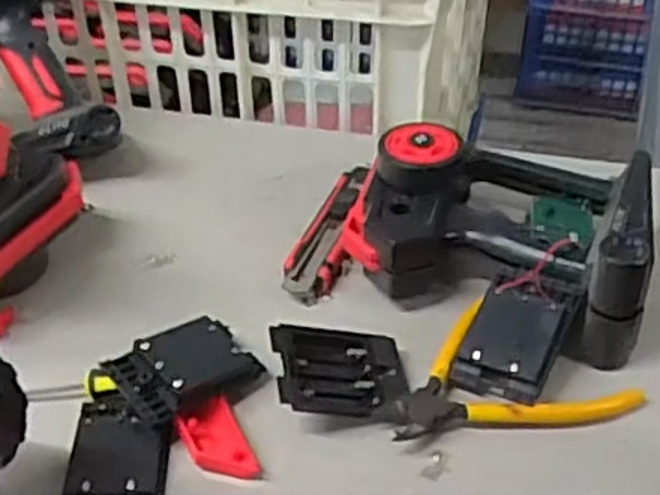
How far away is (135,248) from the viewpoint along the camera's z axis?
2.097 feet

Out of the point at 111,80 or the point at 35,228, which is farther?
the point at 111,80

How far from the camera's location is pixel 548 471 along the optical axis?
1.610 ft

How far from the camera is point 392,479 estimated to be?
18.82 inches

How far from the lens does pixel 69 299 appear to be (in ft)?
1.95

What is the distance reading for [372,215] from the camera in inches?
22.13

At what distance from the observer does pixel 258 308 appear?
0.58 m

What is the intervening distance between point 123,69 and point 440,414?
462 millimetres

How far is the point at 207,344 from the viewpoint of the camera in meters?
0.52

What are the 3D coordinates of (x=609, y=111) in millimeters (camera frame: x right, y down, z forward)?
(673, -327, 2134)

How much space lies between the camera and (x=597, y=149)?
216.3 centimetres

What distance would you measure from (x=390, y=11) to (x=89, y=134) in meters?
0.25

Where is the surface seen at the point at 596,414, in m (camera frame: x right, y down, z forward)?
(0.150, 0.095, 0.501)

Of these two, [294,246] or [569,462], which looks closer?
[569,462]

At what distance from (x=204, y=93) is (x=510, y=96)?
1476 millimetres

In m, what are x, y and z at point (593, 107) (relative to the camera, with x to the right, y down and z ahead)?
(0.630, -0.336, 2.119)

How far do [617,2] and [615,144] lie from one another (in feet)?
1.13

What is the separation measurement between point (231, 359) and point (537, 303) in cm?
18.2

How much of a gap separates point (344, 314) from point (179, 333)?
4.48 inches

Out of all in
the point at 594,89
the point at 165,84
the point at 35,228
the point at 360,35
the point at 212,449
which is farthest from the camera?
the point at 594,89

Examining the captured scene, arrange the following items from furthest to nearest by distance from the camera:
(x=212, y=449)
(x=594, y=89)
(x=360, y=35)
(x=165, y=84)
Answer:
(x=594, y=89), (x=165, y=84), (x=360, y=35), (x=212, y=449)

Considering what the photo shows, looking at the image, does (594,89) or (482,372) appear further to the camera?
(594,89)

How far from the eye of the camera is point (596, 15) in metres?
2.00
